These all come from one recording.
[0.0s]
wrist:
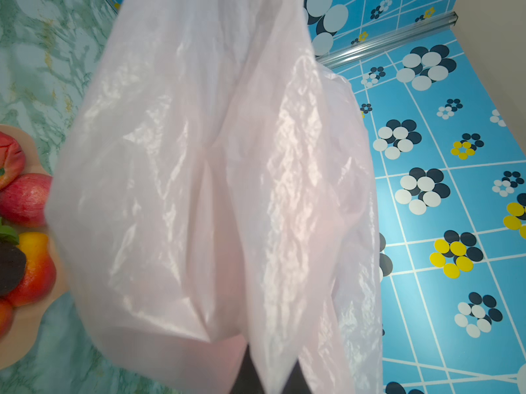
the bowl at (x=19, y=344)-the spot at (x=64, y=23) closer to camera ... bowl at (x=19, y=344)
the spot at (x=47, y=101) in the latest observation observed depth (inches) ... 14.3
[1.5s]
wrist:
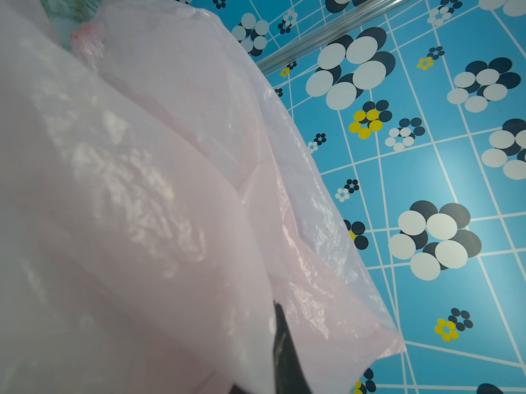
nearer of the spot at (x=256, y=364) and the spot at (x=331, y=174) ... spot at (x=256, y=364)
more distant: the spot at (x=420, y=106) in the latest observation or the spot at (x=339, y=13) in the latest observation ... spot at (x=339, y=13) in the latest observation
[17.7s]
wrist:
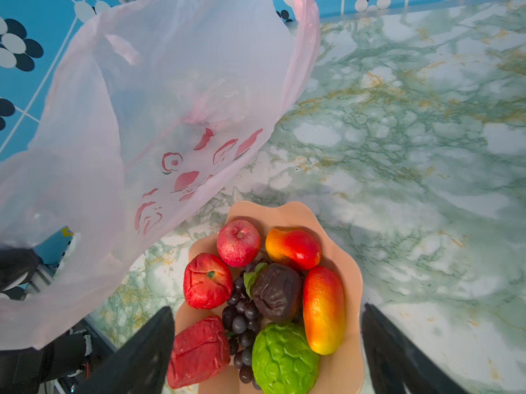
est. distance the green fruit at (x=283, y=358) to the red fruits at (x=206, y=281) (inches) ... 4.6
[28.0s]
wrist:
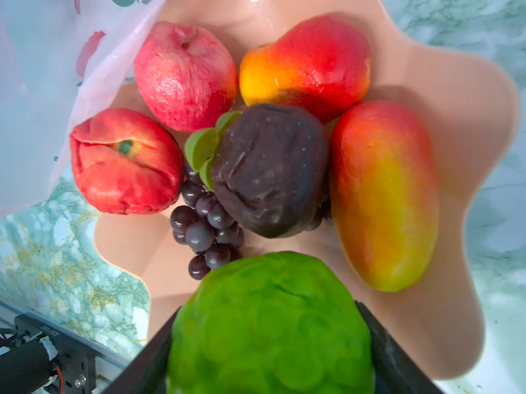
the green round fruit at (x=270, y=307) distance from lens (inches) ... 2.6
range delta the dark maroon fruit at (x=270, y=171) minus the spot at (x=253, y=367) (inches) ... 1.0
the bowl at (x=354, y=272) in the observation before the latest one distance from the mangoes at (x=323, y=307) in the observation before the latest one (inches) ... 1.9
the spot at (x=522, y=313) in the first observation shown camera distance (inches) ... 18.5
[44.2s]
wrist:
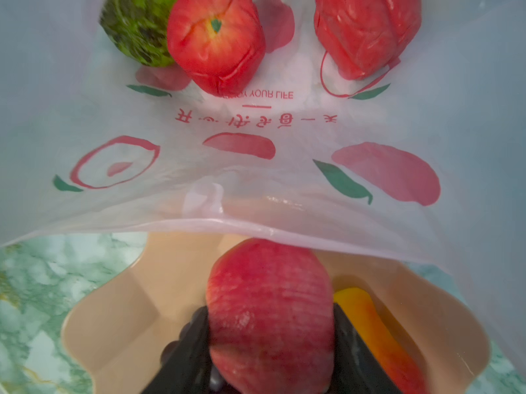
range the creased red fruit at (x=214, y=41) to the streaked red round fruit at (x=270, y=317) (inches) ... 6.1
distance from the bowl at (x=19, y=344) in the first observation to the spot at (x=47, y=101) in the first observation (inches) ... 13.1
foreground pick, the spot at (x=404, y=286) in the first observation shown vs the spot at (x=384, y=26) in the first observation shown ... spot at (x=404, y=286) in the first observation shown
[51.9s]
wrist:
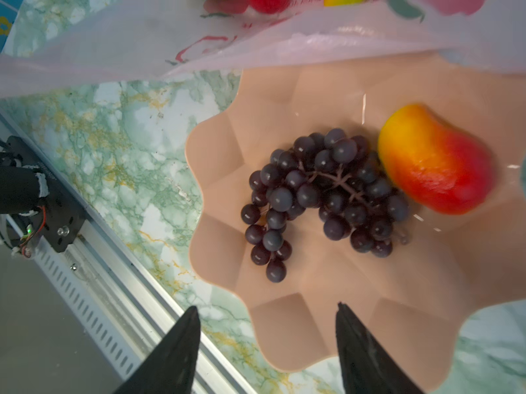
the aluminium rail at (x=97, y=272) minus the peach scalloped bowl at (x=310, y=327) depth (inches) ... 5.0
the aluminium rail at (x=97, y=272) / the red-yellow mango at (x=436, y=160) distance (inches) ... 15.6
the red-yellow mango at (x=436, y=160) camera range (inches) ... 5.3
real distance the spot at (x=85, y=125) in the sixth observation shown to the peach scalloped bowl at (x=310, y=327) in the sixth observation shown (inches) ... 15.1
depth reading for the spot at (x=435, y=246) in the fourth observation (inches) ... 3.7
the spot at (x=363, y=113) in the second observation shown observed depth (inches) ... 24.7
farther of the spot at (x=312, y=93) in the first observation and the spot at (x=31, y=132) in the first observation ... spot at (x=31, y=132) in the first observation
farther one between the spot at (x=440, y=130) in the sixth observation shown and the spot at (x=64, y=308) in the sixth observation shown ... spot at (x=64, y=308) in the sixth observation shown
